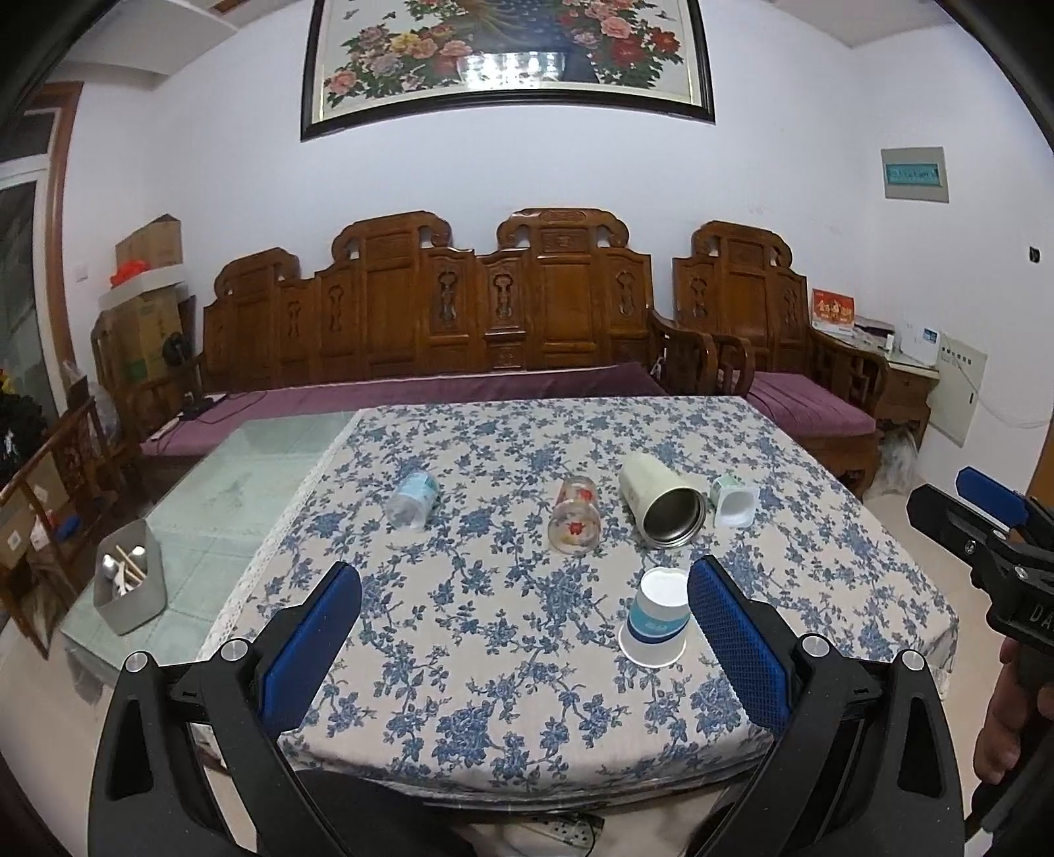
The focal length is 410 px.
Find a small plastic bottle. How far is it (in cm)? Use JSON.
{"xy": [408, 510], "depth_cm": 53.6}
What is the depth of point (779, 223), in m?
1.378
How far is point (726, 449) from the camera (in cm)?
72.2
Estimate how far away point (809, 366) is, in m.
1.492
